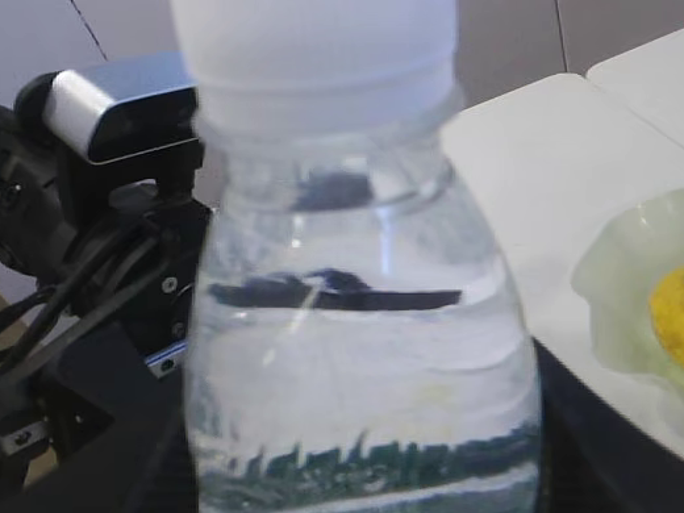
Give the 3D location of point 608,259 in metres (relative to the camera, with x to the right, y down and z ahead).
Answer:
(0.200, 0.002, 0.479)

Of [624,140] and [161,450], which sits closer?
[161,450]

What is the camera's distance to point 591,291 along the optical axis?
1.505 ft

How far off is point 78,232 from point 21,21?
948 mm

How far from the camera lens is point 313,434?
83mm

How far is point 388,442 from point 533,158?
65.7 cm

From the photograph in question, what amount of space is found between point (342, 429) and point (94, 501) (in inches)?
1.13

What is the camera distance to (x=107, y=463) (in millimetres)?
80

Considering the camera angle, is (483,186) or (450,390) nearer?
(450,390)

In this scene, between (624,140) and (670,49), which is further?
(670,49)

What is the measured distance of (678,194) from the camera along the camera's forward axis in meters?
0.494

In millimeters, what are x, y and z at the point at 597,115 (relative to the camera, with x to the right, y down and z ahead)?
(291, -161, 717)

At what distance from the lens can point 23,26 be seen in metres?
1.066

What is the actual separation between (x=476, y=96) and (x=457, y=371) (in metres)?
1.300

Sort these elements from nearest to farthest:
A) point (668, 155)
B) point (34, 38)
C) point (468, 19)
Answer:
point (668, 155), point (34, 38), point (468, 19)

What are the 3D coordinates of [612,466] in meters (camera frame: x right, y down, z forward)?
(0.031, 0.024, 0.076)

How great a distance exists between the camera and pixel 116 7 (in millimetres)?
1083

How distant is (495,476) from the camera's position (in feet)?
0.274

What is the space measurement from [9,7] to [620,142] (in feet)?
3.123

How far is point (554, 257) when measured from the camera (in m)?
0.569

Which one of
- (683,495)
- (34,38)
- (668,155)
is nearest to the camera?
(683,495)

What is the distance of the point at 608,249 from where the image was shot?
482mm

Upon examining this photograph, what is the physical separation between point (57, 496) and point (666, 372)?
44.9 centimetres
